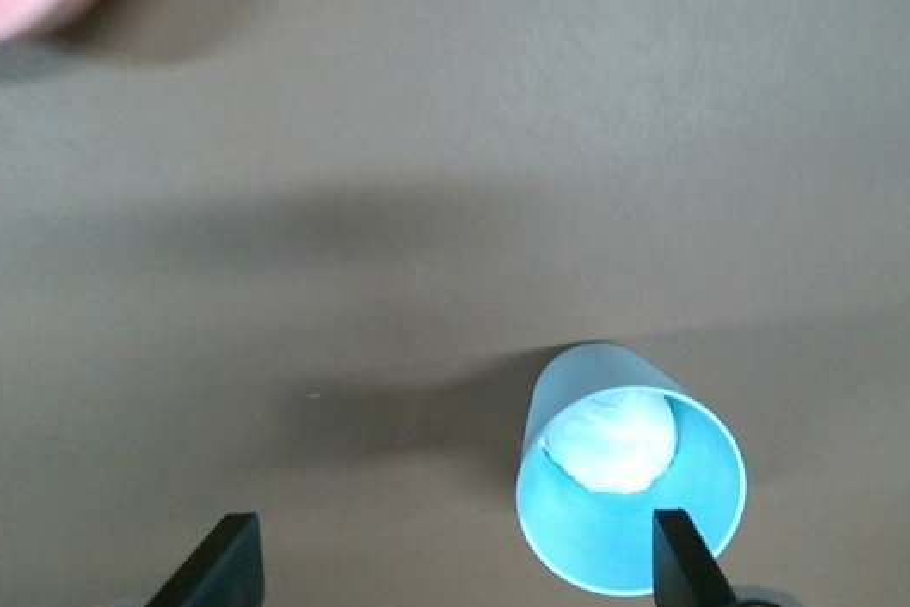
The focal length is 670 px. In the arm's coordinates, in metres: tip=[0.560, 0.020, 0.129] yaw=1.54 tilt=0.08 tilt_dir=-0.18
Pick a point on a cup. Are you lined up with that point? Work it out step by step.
Cup: pixel (632, 470)
Spot straight below the gripper: (478, 356)
Gap right in the picture ≈ 0.062 m
Gap up in the picture ≈ -0.039 m
Picture right, in the arm's axes = (cos(yaw), sin(yaw)) = (cos(1.54), sin(1.54)) = (0.031, 1.000)
Picture up, in the arm's axes = (-sin(yaw), cos(yaw)) = (-1.000, 0.031)
Move = gap right * picture right + gap up * picture up = 0.062 * (0.031, 1.000) + (-0.039) * (-1.000, 0.031) = (0.041, 0.061) m
New position = tip + move = (0.560, 0.020) + (0.041, 0.061) = (0.601, 0.081) m
Distance to move = sqrt(0.041^2 + 0.061^2) = 0.073 m
Lined up (within 0.02 m)? 0.073 >= 0.02, so no
